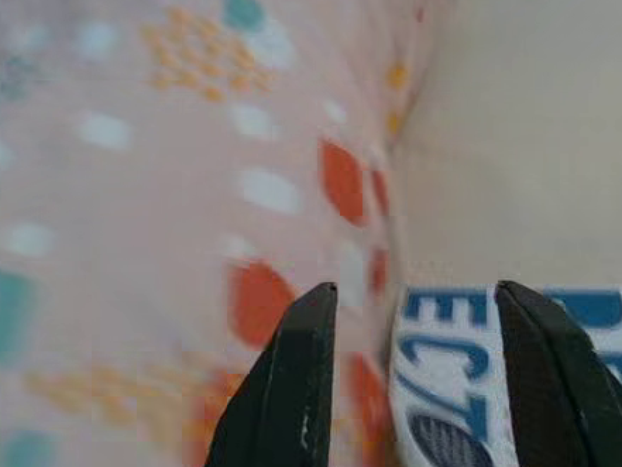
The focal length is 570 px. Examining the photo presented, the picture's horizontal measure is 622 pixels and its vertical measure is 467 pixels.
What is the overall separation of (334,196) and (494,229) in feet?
0.395

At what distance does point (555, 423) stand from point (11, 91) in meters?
0.221

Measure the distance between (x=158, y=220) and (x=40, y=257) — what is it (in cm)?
3.6

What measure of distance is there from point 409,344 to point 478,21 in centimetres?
34.8

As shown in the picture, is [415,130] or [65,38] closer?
[65,38]

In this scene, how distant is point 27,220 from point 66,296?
1.23 inches

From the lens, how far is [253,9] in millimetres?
259

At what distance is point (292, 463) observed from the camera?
0.230 ft

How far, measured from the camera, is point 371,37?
0.291 m

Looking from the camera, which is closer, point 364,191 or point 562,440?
point 562,440

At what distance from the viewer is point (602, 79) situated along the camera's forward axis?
0.382 m

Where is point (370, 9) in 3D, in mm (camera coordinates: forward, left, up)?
(300, -32, 119)

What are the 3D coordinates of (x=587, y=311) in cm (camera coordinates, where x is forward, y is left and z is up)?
(24.0, -12.1, -3.4)

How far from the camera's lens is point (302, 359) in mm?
84

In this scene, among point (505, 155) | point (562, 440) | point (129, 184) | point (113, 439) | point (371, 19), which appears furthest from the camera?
point (505, 155)

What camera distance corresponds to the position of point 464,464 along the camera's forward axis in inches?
7.40

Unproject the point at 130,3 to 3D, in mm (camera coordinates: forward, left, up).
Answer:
(259, 79, 102)

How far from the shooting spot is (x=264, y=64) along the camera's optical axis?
240mm

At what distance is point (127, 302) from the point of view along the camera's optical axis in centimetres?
17.3

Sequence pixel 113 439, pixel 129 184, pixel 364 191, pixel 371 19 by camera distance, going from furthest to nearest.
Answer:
pixel 371 19 → pixel 364 191 → pixel 129 184 → pixel 113 439

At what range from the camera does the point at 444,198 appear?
1.085 feet

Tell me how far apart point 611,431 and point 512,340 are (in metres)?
0.030

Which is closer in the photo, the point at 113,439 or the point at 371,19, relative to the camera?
the point at 113,439
